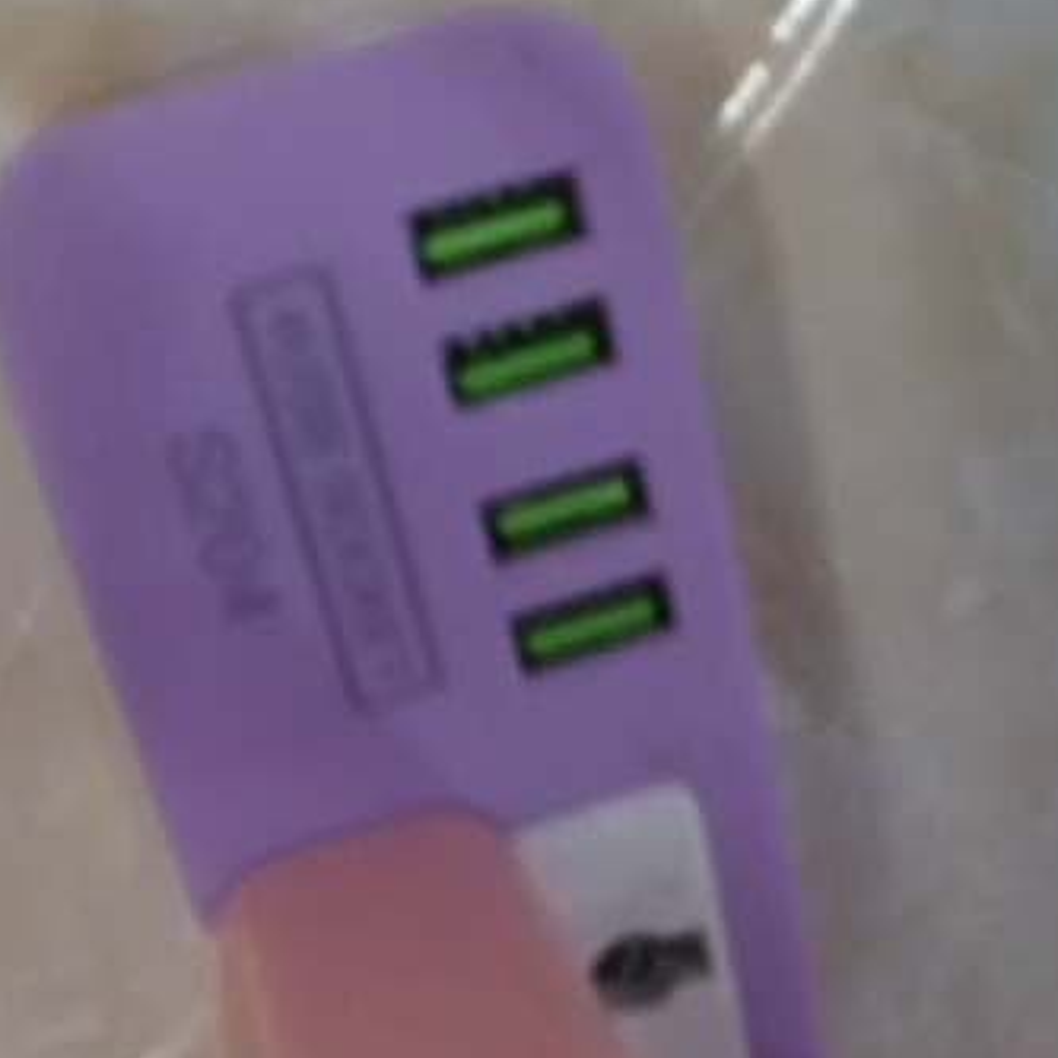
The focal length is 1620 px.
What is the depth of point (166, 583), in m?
0.116
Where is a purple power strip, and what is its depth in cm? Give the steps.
Position in the image: (303, 459)
Endpoints: (125, 703), (735, 551)
Apparent size = √((735 - 125)² + (703 - 551)²) = 629 px
Actual size ≈ 4.8 cm
Depth = focal length × actual size / apparent size = 1620 × 4.8 / 629 = 12.4 cm
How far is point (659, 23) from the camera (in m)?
0.139
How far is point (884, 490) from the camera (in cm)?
15.7
